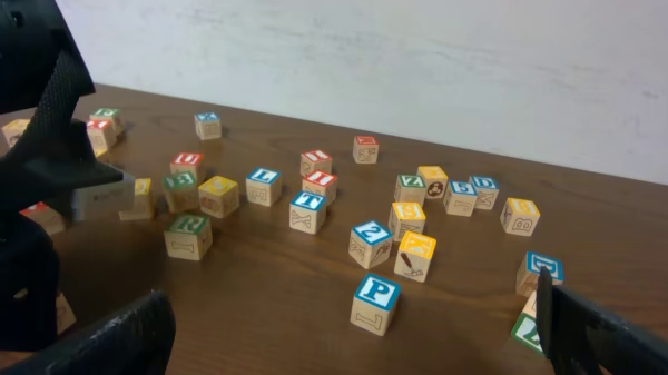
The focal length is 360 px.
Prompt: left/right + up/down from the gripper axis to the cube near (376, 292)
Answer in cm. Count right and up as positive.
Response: (1.7, -11.4)

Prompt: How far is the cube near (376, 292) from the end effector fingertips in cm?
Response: 18.9

